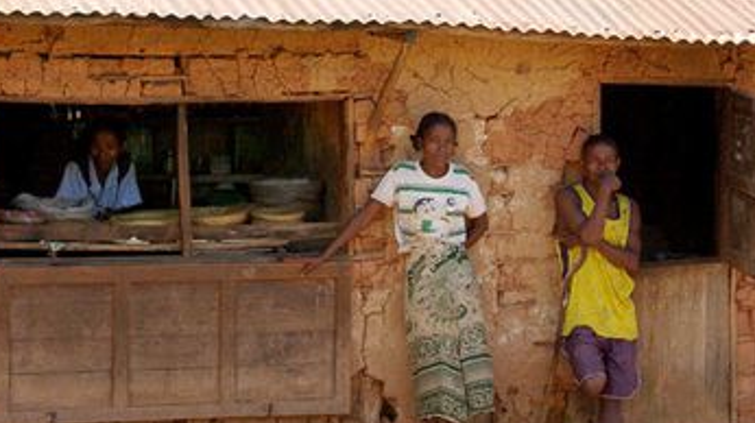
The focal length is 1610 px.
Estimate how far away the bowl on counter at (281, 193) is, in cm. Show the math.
Edges: (250, 191), (321, 191)
Actual span ≈ 35.5 cm
Span in pixels = 321 − 250 = 71 px
Distance = focal length × actual span / span in pixels = 1610 × 35.5 / 71 = 805.0 cm
